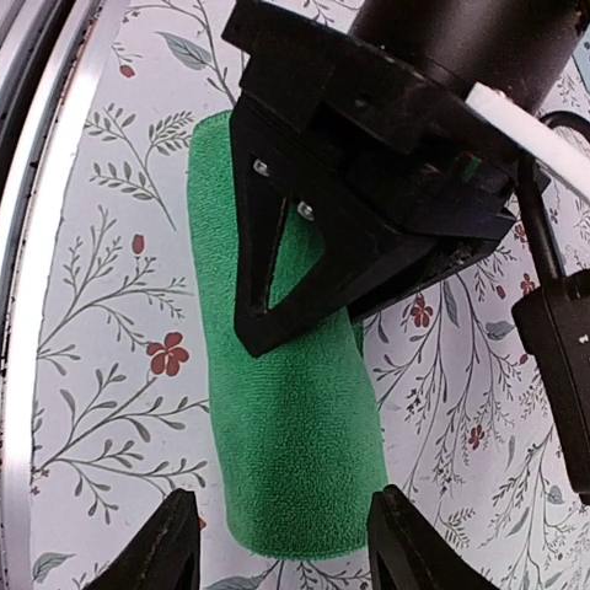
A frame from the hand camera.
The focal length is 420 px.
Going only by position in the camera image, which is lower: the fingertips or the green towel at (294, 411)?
The fingertips are lower in the camera image.

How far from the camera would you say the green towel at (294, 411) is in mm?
The green towel sits about 127 mm away.

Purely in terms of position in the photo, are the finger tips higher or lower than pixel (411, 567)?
In the photo, the finger tips appear higher than pixel (411, 567).

